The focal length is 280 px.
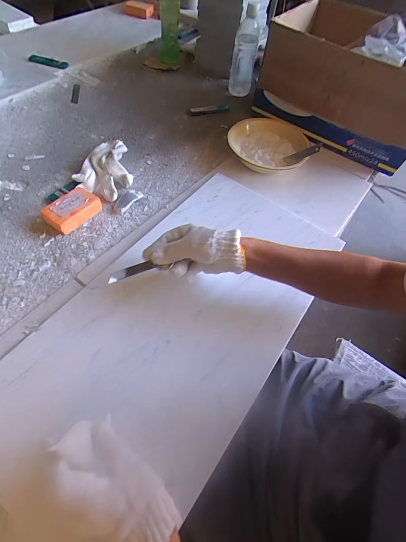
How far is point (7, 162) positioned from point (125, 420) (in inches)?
23.92

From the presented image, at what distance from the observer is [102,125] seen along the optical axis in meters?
0.714

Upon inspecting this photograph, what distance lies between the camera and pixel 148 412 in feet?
1.185

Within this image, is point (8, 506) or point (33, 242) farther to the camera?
point (33, 242)

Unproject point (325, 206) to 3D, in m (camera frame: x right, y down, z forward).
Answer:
(0.261, -0.137, 0.606)

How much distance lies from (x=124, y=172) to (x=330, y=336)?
3.705 ft

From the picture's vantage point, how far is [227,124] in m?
0.754

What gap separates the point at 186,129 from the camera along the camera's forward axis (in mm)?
731

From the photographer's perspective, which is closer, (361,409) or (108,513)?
(108,513)

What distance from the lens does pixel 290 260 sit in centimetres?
39.8

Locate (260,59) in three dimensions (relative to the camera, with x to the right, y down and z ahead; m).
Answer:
(0.190, -0.701, 0.941)

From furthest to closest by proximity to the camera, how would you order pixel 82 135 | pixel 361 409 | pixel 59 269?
pixel 82 135 → pixel 59 269 → pixel 361 409

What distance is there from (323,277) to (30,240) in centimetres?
50.1

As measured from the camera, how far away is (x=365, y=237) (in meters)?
1.759

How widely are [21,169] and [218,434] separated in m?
0.652

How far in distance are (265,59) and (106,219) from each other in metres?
0.514

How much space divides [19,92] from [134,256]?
0.661 m

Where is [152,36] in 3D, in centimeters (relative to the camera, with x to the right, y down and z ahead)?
(-20.9, -96.6, 116.9)

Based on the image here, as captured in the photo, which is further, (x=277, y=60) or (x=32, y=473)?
(x=277, y=60)

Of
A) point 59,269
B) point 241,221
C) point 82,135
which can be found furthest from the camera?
point 82,135

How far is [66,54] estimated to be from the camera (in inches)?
39.51

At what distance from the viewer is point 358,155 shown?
697 millimetres

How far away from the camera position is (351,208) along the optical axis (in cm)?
61.8
